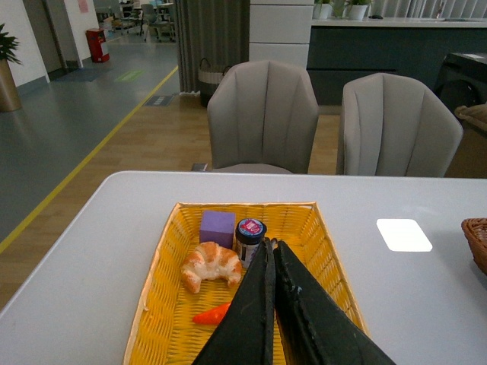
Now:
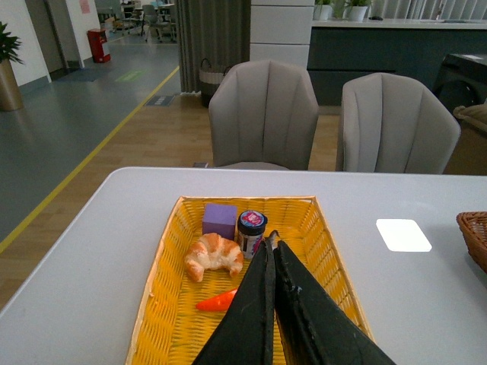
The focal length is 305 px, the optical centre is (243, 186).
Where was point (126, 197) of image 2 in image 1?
[122, 202]
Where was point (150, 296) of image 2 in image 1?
[144, 311]
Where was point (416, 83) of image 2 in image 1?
[417, 83]
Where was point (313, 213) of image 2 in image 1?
[314, 220]
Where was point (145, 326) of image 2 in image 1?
[139, 343]
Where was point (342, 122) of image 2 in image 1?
[342, 123]
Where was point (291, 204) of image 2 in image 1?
[290, 210]
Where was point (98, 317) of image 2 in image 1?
[91, 331]
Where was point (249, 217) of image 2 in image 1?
[248, 226]
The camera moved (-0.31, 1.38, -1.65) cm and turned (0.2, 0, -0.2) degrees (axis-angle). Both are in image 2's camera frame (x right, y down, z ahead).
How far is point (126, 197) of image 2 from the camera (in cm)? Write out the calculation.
Match in image 1: (122, 202)
Lens distortion: small
Corrected for the turn = (122, 202) rotated by (-0.2, 0, 0.2) degrees = (122, 203)
Parallax in y = 203 - 197 = 6 px, too small to triangulate
Estimated depth ≈ 73.3 cm
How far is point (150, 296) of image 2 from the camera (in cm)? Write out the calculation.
Match in image 1: (144, 311)
Lens distortion: small
Corrected for the turn = (144, 311) rotated by (-0.2, 0, 0.2) degrees = (143, 312)
Parallax in y = 312 - 296 = 16 px
Pixels from centre = 312 - 186 = 126 px
Depth = (focal length · move down - pixels from centre · move ahead) / parallax = (305 · 1.38 - 126 · (-1.65)) / 16 = (420.9 - (-207.9)) / 16 = 628.8 / 16 = 39.3 cm
